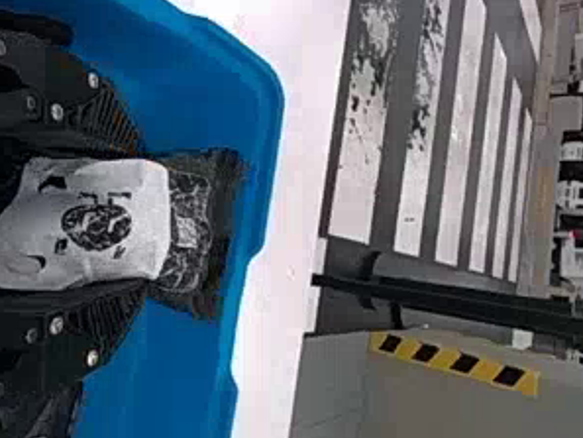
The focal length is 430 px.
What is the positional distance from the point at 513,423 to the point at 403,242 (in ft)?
3.569

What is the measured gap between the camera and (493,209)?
4323 mm

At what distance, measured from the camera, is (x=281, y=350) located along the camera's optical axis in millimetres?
413

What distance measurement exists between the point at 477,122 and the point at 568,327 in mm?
2934

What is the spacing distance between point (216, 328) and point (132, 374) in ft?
0.217

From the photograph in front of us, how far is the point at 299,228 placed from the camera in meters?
0.419

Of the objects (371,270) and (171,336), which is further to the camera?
(371,270)

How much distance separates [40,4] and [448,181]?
3.283 metres

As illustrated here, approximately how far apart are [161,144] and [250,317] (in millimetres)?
173

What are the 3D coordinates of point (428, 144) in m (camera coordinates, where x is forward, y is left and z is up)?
(2.859, -0.917, 0.500)

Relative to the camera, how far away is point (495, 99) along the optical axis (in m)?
4.150

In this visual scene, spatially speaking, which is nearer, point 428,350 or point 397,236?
point 428,350

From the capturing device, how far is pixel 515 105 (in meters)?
4.819

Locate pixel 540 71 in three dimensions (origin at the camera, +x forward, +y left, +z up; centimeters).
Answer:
(559.3, -327.1, 193.7)

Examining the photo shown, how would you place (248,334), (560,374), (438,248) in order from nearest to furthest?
(248,334) < (560,374) < (438,248)

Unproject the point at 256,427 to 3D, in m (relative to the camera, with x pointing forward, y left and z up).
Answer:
(0.394, 0.033, -0.193)

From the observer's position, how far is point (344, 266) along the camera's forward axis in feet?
6.779

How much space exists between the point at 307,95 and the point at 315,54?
45 mm

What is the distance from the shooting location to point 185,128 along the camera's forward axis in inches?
10.84

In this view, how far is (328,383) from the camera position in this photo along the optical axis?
2.038m

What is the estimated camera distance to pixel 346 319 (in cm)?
214.4

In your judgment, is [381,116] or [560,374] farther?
[381,116]

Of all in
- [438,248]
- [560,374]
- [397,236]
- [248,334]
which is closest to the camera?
[248,334]
